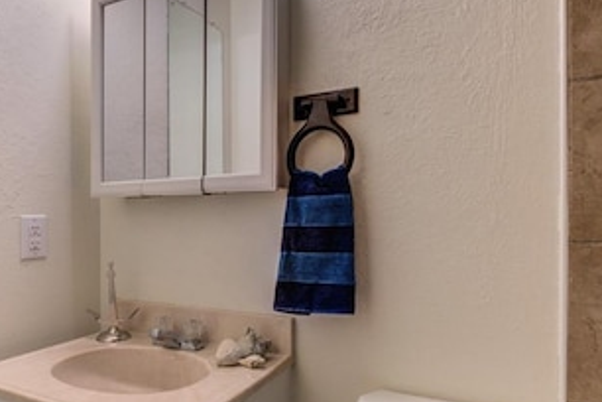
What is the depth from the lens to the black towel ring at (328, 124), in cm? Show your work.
Edges: (324, 96), (288, 176)
Physical size parallel to the image plane ≈ 22.0 cm
Size in pixels = √((324 − 288)² + (176 − 96)²) = 88 px
Focal length ≈ 450 px
Depth = focal length × physical size / size in pixels = 450 × 22.0 / 88 = 112.5 cm
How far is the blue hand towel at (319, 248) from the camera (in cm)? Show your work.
Edges: (309, 170), (308, 314)
Physical size parallel to the image plane ≈ 34.2 cm
Size in pixels = √((309 − 308)² + (314 − 170)²) = 144 px
Depth = focal length × physical size / size in pixels = 450 × 34.2 / 144 = 106.9 cm
